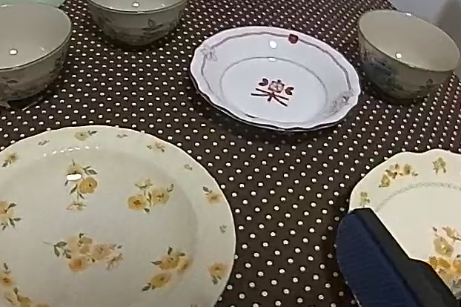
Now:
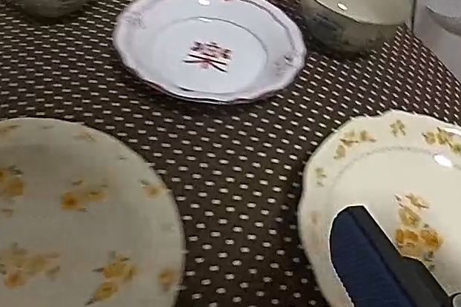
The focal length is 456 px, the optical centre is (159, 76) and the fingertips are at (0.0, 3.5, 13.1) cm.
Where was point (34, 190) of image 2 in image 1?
[105, 189]
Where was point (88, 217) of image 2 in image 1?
[151, 216]
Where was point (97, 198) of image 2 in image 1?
[161, 200]
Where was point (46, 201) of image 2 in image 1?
[114, 199]
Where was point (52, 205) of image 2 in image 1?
[119, 203]
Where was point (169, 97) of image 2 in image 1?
[235, 122]
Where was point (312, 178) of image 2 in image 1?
[356, 202]
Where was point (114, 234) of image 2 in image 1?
[173, 233]
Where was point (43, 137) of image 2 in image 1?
[118, 144]
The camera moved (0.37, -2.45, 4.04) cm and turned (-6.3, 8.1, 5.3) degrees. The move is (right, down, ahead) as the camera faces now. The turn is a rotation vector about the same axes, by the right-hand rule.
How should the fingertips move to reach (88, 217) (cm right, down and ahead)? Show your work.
Match in image 1: (151, 216)
Lens distortion: small
Corrected for the turn = (151, 216) rotated by (6.3, -8.1, -5.3) degrees = (98, 167)
Disparity in y = 167 - 217 = -50 px
Pixels from centre = 167 - 76 = 91 px
Depth = (focal length * move down - pixels from centre * move ahead) / disparity = (456 * (-2.45) - 91 * 4.04) / (-50) = (-1117.2 - 367.64) / (-50) = -1484.84 / (-50) = 29.7 cm
Right of the camera ≈ -4.8 cm
Down from the camera ≈ 9.6 cm
From the fingertips = (right, down, depth) - fingertips = (-4.8, 9.6, 29.7) - (0.0, 3.5, 13.1) = (-4.8, 6.1, 16.6) cm
Would closing now pinch that exact spot? no
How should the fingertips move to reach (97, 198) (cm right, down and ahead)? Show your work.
Match in image 1: (161, 200)
Lens distortion: small
Corrected for the turn = (161, 200) rotated by (6.3, -8.1, -5.3) degrees = (106, 150)
Disparity in y = 150 - 198 = -48 px
Pixels from centre = 150 - 76 = 74 px
Depth = (focal length * move down - pixels from centre * move ahead) / disparity = (456 * (-2.45) - 74 * 4.04) / (-48) = (-1117.2 - 298.96) / (-48) = -1416.16 / (-48) = 29.5 cm
Right of the camera ≈ -4.1 cm
Down from the camera ≈ 8.2 cm
From the fingertips = (right, down, depth) - fingertips = (-4.1, 8.2, 29.5) - (0.0, 3.5, 13.1) = (-4.1, 4.7, 16.4) cm
Would closing now pinch that exact spot? no
